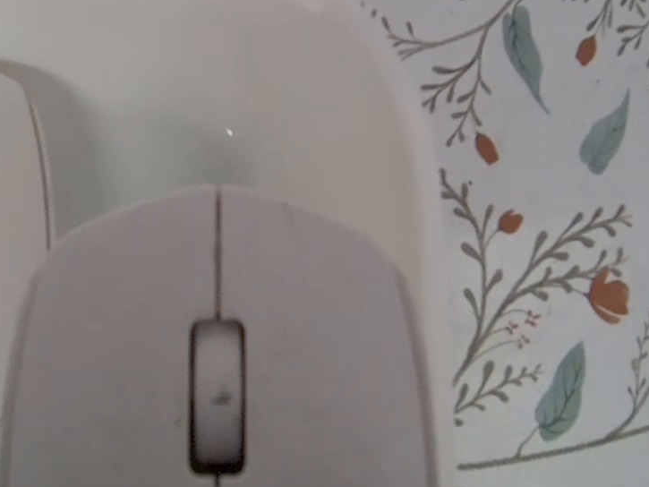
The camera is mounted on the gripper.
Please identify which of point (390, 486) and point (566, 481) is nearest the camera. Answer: point (390, 486)
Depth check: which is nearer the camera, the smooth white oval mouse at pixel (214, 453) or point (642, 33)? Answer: smooth white oval mouse at pixel (214, 453)
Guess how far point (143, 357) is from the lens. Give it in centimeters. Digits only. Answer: 7.4
